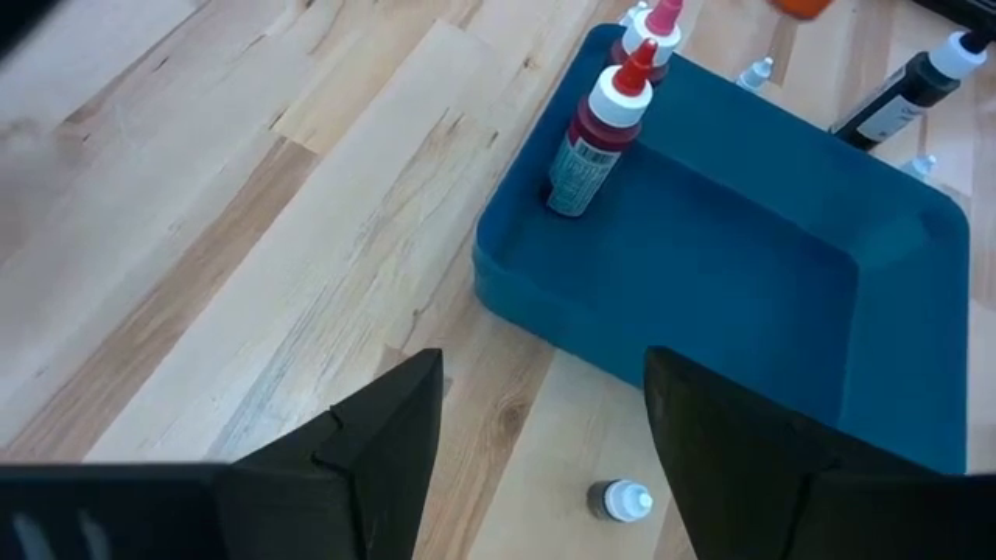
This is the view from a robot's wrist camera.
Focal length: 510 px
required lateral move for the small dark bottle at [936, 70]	right
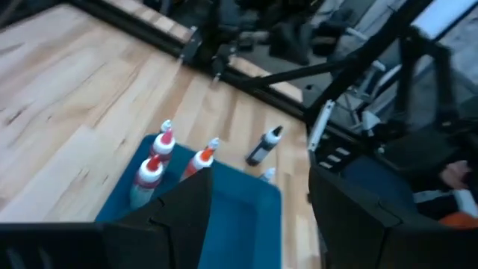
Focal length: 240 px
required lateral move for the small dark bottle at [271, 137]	right
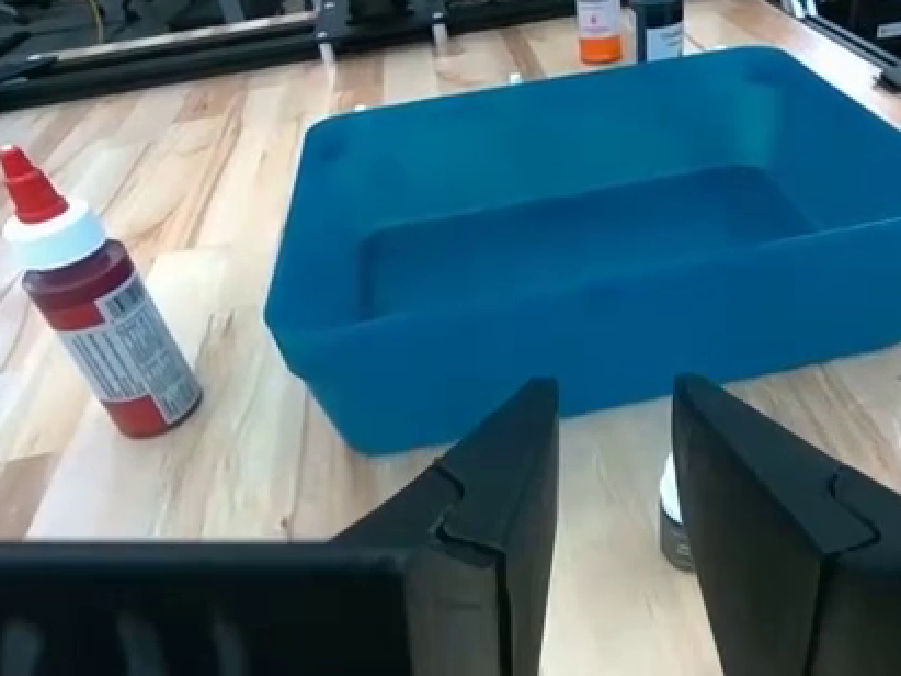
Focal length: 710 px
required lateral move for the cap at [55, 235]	left
